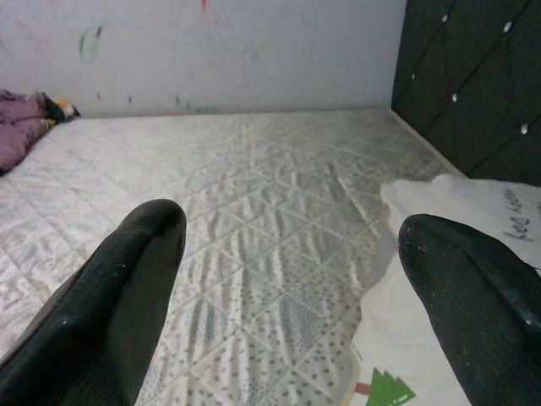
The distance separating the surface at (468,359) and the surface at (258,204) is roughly 0.74 m.
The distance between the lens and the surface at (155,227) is 0.08 m.
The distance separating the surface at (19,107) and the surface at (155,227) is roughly 1.48 m.
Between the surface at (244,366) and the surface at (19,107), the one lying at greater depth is the surface at (19,107).
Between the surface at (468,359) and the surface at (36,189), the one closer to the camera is the surface at (468,359).
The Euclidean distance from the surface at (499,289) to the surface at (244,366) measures 0.47 m.
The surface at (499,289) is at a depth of 0.06 m.
